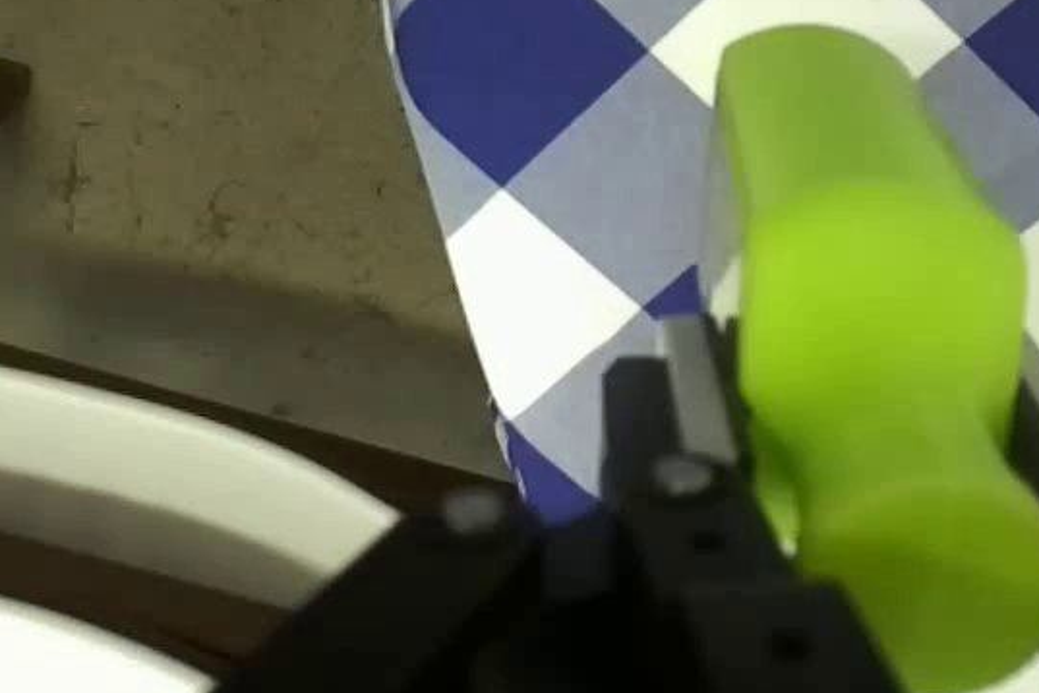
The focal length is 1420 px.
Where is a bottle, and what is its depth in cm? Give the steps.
Pixel: (881, 301)
Edge pixels: (736, 390), (1025, 326)
Span in the image = √((1025 - 736)² + (390 - 326)²) = 296 px
Actual span ≈ 3.1 cm
Distance from the camera = focal length × actual span / span in the image = 1420 × 3.1 / 296 = 14.9 cm
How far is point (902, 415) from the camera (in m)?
0.138
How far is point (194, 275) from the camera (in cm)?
117.2
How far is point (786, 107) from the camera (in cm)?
17.8
